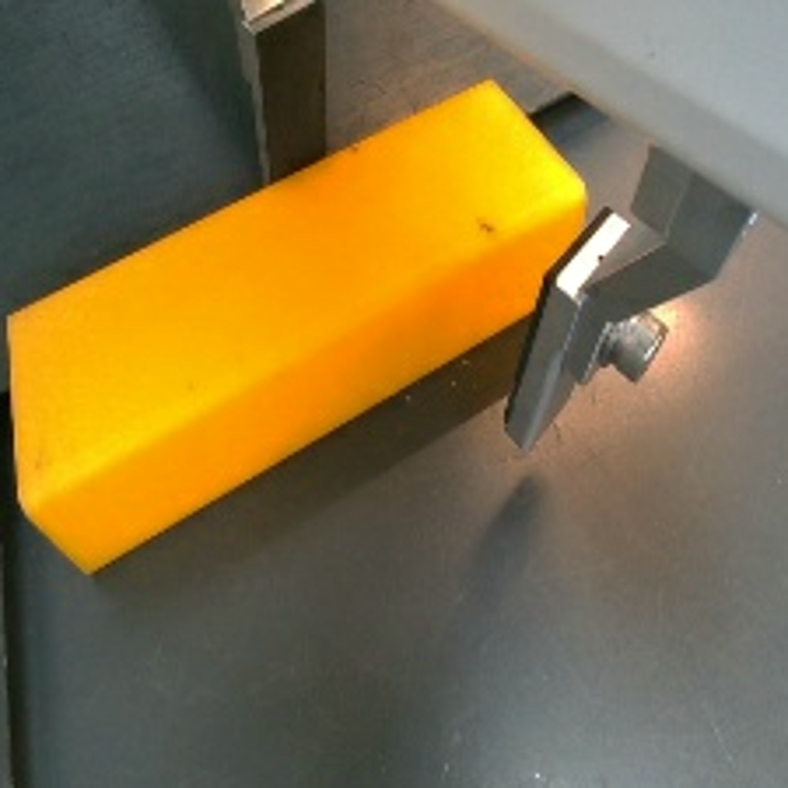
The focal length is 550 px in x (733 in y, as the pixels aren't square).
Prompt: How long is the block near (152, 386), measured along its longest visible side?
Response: Approximately 14.8 cm.

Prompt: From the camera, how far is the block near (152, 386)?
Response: Approximately 12.8 cm.

